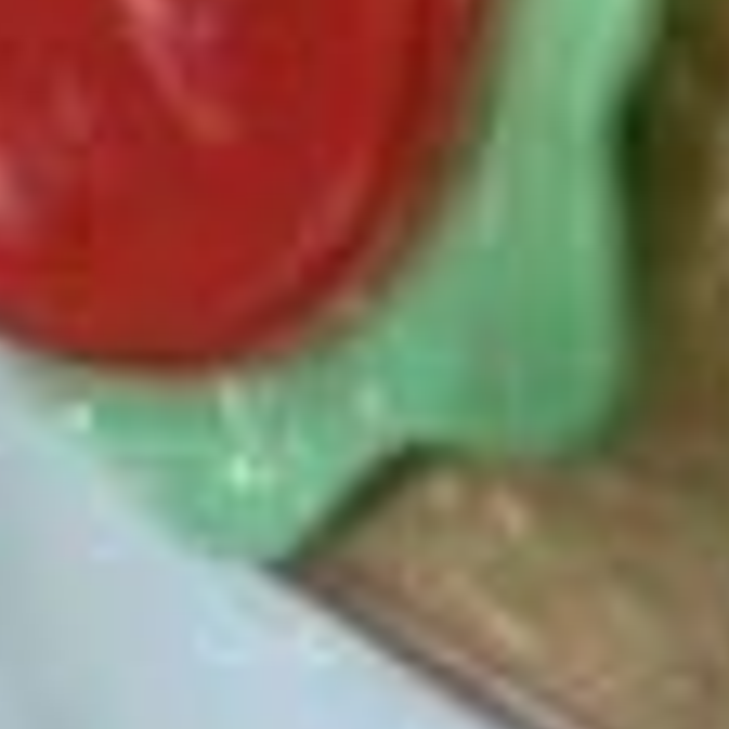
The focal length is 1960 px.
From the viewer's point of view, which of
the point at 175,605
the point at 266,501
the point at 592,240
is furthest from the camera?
the point at 175,605

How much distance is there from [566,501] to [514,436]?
0.011 meters

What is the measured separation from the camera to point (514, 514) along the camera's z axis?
0.370 ft

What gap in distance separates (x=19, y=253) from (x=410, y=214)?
0.095 feet

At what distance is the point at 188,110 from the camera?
0.106 metres

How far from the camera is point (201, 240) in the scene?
0.108m

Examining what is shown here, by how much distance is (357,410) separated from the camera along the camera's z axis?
11.0 centimetres

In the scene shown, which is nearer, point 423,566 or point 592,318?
point 592,318

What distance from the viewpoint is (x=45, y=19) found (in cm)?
11.3

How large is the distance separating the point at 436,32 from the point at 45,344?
3.6 cm

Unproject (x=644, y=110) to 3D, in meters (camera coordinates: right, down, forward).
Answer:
(0.014, -0.013, 0.099)

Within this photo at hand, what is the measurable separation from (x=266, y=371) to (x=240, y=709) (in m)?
0.043

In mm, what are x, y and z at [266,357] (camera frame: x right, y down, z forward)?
(-5, 0, 112)

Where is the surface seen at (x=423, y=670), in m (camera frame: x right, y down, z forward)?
(0.004, 0.019, 0.121)

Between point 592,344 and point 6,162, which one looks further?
point 6,162

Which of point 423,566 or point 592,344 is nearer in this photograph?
point 592,344

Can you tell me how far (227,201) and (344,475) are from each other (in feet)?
0.058

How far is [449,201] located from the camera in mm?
100

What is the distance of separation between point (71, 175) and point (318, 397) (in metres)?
0.019

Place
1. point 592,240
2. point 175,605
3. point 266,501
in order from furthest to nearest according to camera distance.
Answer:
point 175,605 > point 266,501 > point 592,240

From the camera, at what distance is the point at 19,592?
0.157m

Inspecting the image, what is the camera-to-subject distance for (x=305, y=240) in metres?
0.103

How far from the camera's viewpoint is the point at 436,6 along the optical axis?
0.309 ft
